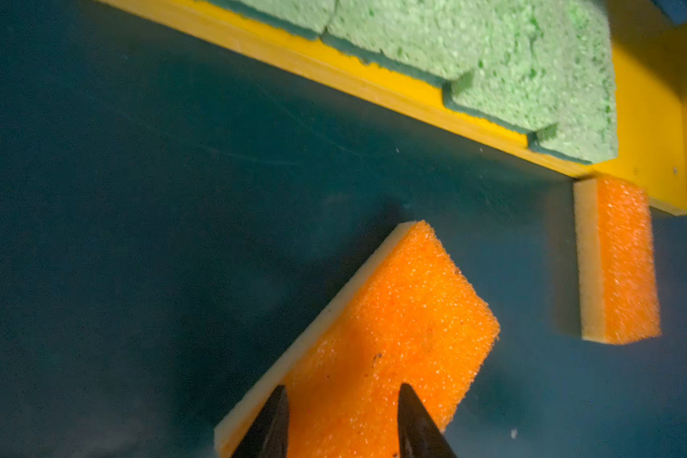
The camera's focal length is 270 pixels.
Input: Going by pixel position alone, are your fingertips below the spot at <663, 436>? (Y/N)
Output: N
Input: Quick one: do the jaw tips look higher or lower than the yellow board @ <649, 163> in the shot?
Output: Lower
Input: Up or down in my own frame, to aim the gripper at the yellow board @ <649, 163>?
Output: Up
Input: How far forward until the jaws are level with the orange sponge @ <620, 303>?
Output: About 91 millimetres
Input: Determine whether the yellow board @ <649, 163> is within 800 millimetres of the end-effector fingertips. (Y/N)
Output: Y
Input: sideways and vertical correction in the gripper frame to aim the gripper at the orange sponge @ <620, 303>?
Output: Right: 200 millimetres, down: 37 millimetres
